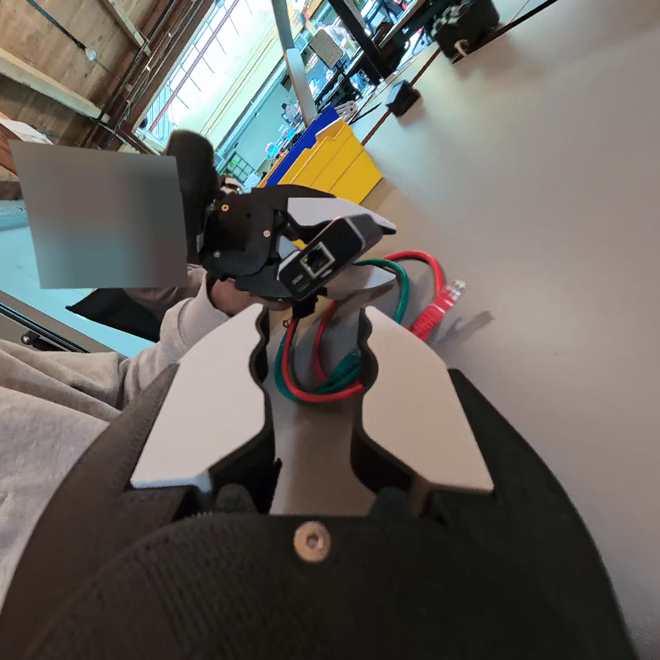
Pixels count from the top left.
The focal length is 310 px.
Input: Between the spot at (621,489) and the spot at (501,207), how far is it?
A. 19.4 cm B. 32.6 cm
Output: A
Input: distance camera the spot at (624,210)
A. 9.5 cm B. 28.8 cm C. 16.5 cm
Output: C
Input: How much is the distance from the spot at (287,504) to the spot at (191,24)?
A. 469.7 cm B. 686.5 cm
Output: B
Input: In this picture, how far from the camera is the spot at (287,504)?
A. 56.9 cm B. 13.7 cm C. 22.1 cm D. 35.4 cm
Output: C
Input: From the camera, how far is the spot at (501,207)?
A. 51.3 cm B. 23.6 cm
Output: B
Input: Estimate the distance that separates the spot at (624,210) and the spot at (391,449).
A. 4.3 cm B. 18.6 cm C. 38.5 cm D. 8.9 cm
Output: B
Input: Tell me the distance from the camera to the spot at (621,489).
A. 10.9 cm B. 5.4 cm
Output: A
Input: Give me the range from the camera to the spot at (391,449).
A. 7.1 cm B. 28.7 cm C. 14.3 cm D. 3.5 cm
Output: A
